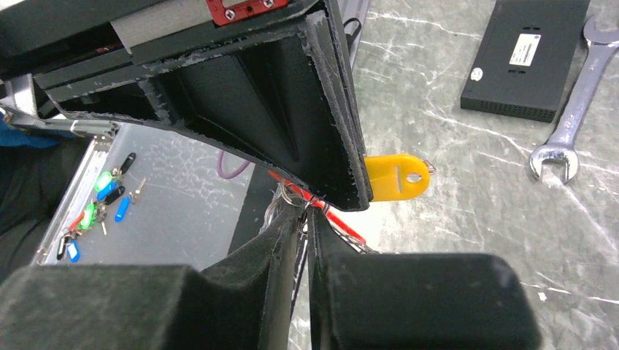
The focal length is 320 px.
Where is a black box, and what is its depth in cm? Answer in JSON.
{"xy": [514, 85], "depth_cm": 36.6}
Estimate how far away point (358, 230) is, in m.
0.398
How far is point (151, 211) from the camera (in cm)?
54.7
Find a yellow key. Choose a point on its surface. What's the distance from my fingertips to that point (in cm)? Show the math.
Where the fingertips would meet: pixel (302, 213), depth ≈ 14.9 cm
Yellow key: pixel (398, 171), depth ≈ 12.8 cm
Forward = object depth − fingertip depth = 12.8 − 14.9 = -2.1 cm
Right of the fingertips ≈ 4.0 cm
Down from the fingertips ≈ -1.9 cm
Distance = √(forward² + right² + down²) = √((-2.1)² + 4.0² + (-1.9)²) = 4.9 cm
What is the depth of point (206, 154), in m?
0.547
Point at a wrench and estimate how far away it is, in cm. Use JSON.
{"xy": [558, 152], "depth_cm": 33.7}
